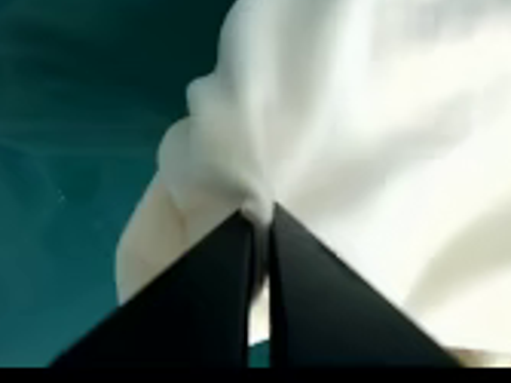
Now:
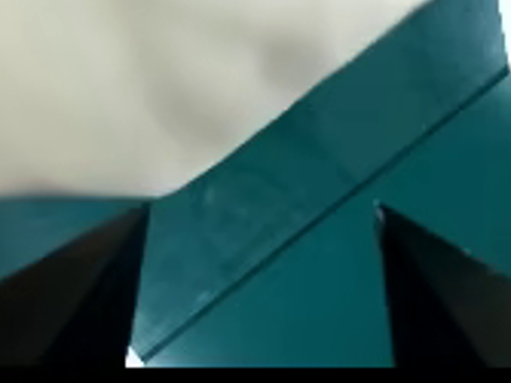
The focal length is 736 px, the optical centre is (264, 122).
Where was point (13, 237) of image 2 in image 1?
out of view
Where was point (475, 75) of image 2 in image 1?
out of view
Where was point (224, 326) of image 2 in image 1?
out of view
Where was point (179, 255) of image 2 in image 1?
out of view
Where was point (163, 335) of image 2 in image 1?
out of view
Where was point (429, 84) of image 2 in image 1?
out of view
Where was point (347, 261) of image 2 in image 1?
out of view
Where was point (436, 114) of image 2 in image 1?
out of view
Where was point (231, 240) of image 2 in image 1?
out of view
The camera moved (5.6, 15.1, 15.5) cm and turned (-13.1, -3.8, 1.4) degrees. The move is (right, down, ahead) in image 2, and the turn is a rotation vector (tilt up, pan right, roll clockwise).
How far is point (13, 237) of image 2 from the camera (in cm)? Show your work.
Same point in image 1: out of view, so can't triangulate
Depth by eye ≈ 24.7 cm
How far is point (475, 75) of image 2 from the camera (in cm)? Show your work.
Same point in image 1: out of view, so can't triangulate
Depth by eye ≈ 33.2 cm
